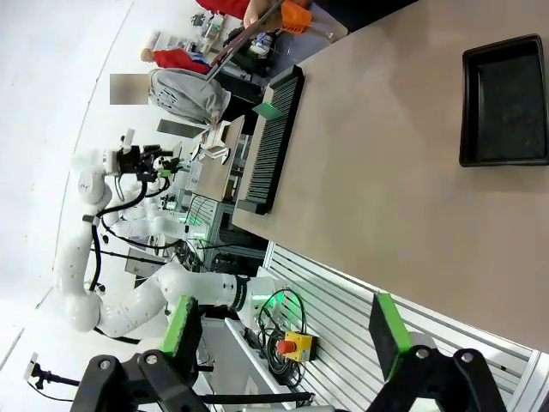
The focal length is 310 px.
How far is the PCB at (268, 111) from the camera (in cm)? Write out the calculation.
Physical size ~ 7.5 cm
Edges: (259, 104), (277, 118)
Size in the image = sqrt((277 - 259)**2 + (118 - 104)**2) = 23 px
Depth = focal length * physical size / size in the image = 310 * 7.5 / 23 = 101.1 cm
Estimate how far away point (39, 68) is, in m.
3.50
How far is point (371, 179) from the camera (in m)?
0.56
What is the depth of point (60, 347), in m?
2.81
